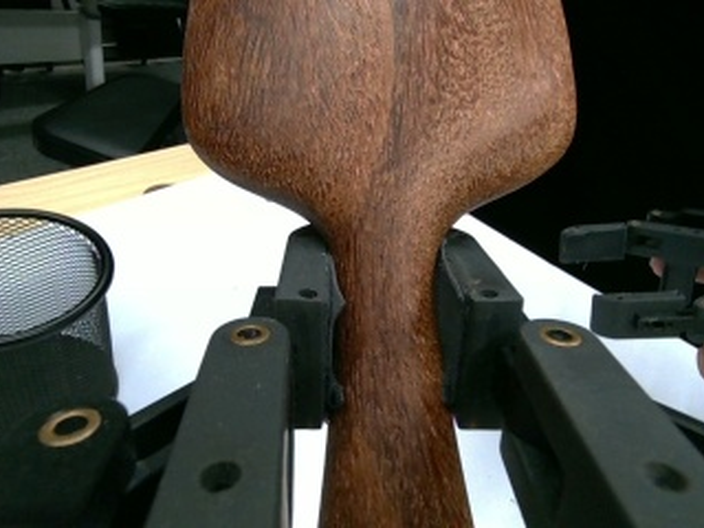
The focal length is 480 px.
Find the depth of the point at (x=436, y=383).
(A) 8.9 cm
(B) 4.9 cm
(A) 8.9 cm
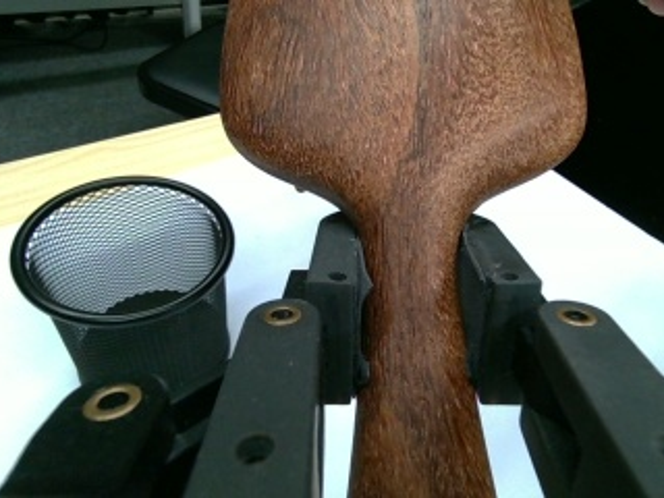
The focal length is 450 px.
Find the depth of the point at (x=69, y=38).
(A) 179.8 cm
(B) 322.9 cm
(A) 179.8 cm
